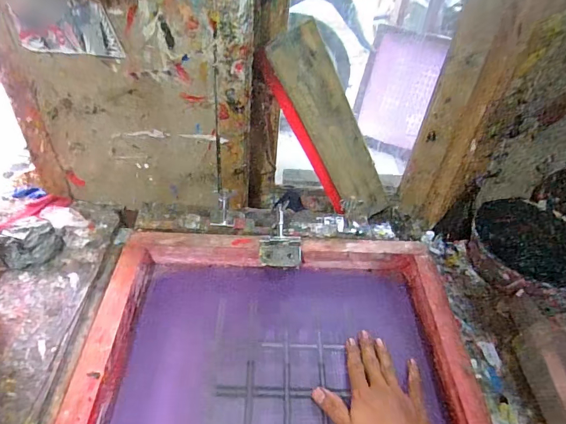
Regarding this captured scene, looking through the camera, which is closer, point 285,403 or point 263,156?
point 285,403

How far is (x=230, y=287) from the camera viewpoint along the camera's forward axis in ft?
1.979

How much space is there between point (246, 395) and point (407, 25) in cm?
211.8

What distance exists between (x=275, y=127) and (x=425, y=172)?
13.02 inches

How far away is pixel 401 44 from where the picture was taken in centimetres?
204.6

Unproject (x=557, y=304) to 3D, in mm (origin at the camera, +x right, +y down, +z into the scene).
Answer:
(404, 136, 591)

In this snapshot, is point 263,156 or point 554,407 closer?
point 554,407

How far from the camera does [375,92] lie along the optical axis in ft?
7.427

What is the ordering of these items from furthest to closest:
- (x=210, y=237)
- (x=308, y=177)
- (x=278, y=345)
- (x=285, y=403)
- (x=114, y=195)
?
(x=308, y=177) > (x=114, y=195) > (x=210, y=237) > (x=278, y=345) > (x=285, y=403)

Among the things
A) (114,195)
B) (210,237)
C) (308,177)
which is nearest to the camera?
(210,237)

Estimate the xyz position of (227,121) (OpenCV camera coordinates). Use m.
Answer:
(-0.094, -0.152, 0.680)

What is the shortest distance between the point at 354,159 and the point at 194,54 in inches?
14.91

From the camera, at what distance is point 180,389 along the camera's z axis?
1.591 ft

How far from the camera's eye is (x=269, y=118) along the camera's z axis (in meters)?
0.745

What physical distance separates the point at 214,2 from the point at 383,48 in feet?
5.813

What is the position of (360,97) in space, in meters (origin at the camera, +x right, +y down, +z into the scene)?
(0.393, -0.578, 2.031)

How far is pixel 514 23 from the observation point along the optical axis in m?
0.616

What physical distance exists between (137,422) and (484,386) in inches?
16.80

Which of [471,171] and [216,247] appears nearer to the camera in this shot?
[216,247]

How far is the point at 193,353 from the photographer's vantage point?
519 mm

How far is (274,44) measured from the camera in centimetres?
66.0

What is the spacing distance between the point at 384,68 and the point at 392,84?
98 millimetres

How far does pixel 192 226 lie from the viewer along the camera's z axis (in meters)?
0.616
